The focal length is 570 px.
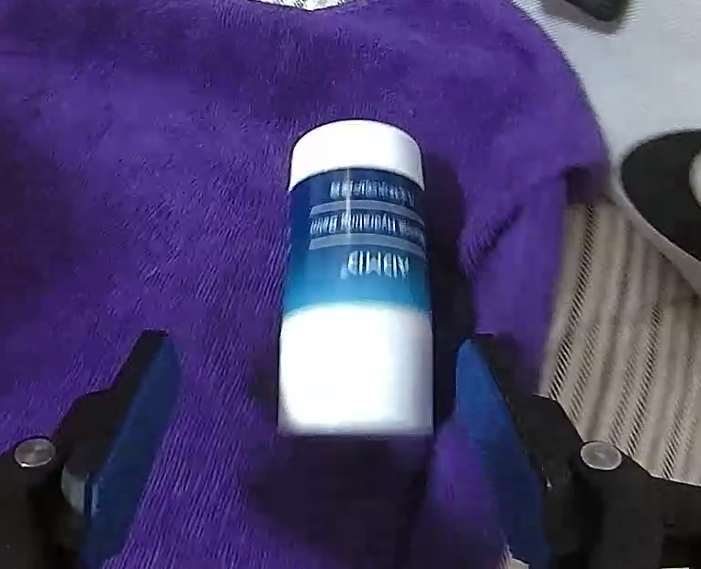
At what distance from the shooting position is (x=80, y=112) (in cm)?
16.8

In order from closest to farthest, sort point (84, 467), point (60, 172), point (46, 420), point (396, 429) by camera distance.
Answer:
point (84, 467)
point (396, 429)
point (46, 420)
point (60, 172)

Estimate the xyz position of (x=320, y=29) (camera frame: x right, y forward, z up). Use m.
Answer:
(-0.008, 0.149, 0.072)

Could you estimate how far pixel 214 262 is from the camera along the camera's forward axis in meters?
0.156

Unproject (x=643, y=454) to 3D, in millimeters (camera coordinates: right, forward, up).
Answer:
(90, 153, -56)

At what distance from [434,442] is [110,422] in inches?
3.26

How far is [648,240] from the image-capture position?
0.177m

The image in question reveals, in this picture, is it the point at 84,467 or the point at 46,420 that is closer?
the point at 84,467

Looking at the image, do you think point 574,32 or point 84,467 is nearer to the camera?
point 84,467

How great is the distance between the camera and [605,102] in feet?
0.456

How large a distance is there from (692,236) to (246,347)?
13.0 centimetres

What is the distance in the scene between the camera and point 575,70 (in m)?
0.140

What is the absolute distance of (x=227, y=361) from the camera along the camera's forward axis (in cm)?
14.8

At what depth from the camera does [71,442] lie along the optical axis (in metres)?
0.076

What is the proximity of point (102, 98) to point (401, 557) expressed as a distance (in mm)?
167

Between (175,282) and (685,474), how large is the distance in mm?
169

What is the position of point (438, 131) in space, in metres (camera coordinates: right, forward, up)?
(0.025, 0.153, 0.042)

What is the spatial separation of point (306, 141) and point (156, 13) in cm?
6.9

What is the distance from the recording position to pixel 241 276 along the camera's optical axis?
0.510 ft

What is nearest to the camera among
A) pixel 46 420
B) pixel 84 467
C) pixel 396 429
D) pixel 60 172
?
pixel 84 467

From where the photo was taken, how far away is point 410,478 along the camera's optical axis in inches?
5.56

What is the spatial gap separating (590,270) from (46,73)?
0.650 ft

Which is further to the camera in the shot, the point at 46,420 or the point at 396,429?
the point at 46,420
